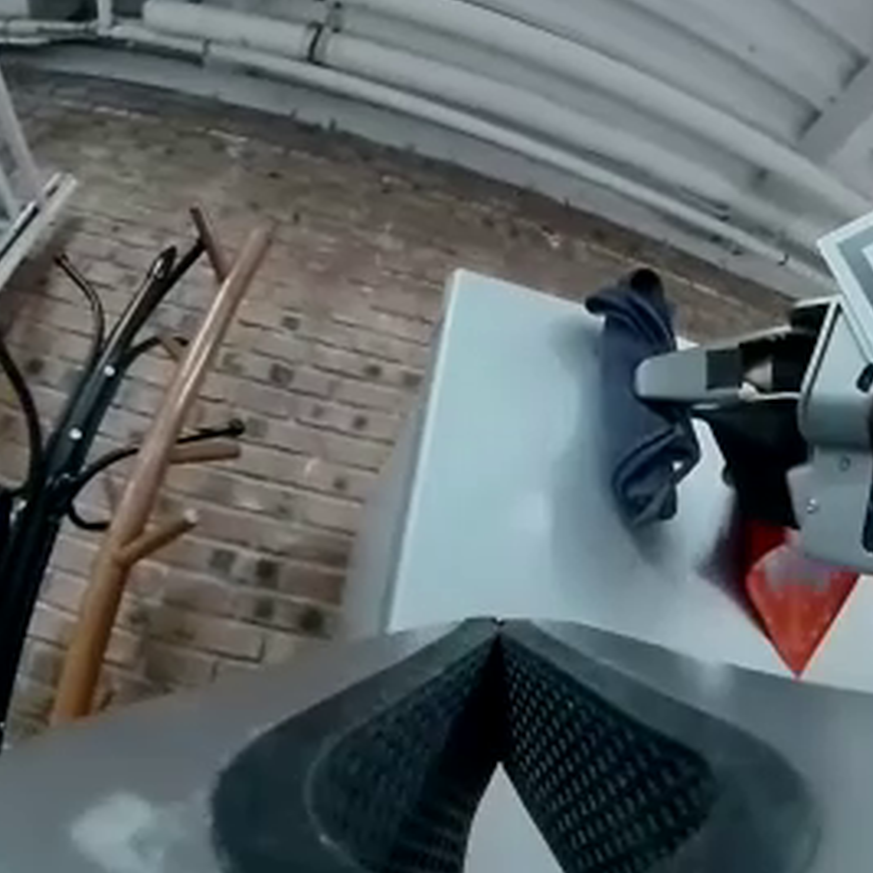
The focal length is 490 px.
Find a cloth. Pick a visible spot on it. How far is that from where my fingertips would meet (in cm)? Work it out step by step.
Where the fingertips would meet: at (523, 608), depth ≈ 11.0 cm
Cloth: at (649, 443), depth ≈ 26.2 cm
Forward = object depth - fingertip depth = 26.2 - 11.0 = 15.2 cm
Right of the fingertips ≈ 7.9 cm
Down from the fingertips ≈ -1.9 cm
Straight-line distance = √(forward² + right² + down²) = √(15.2² + 7.9² + (-1.9)²) = 17.2 cm
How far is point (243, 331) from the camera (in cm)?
91.0
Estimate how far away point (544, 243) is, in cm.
132.3
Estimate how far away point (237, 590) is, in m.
0.701
